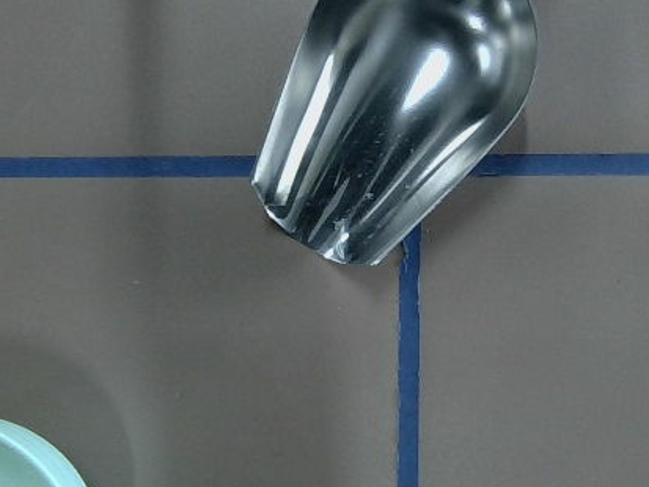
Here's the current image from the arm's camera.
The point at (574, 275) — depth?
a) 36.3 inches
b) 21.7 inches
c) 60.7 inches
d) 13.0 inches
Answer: d) 13.0 inches
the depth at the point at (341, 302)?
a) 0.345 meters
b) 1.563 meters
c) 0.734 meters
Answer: a) 0.345 meters
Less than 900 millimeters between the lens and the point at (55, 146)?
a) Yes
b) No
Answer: a) Yes
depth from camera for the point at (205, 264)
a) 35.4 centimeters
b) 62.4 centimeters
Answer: a) 35.4 centimeters
